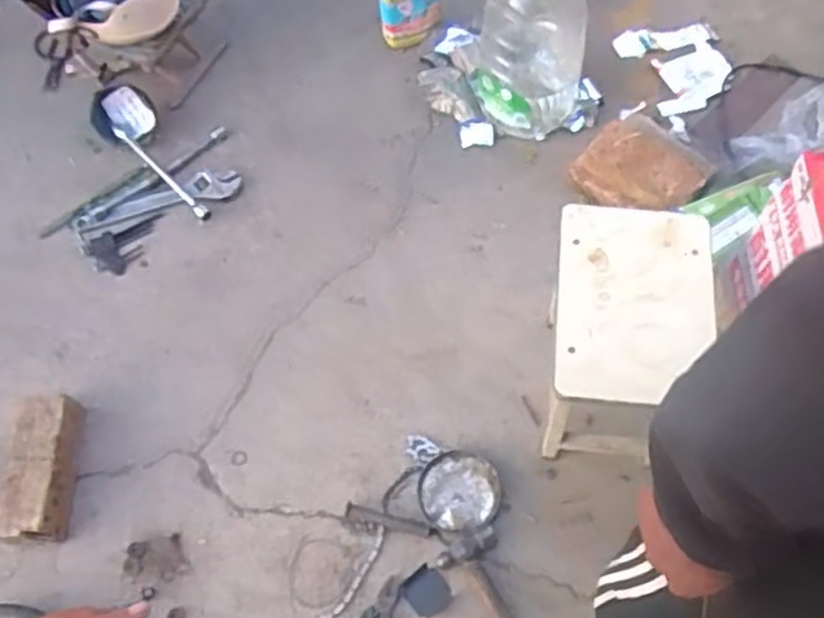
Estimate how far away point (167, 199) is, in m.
1.705
